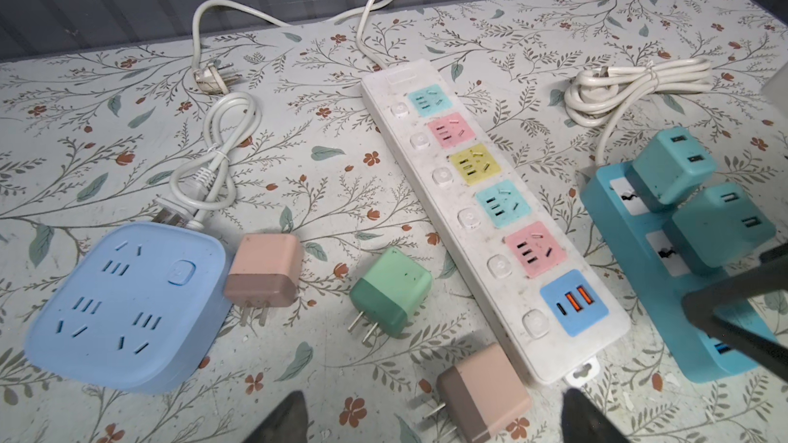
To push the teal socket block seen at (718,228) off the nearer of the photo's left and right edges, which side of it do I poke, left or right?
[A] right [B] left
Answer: [B] left
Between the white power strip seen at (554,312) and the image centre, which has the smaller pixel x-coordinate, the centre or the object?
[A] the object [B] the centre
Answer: [B] the centre
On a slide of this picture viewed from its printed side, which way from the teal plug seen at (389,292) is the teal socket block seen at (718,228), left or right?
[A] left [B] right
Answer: [B] right
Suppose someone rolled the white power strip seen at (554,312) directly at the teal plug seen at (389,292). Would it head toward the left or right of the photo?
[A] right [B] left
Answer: [B] left
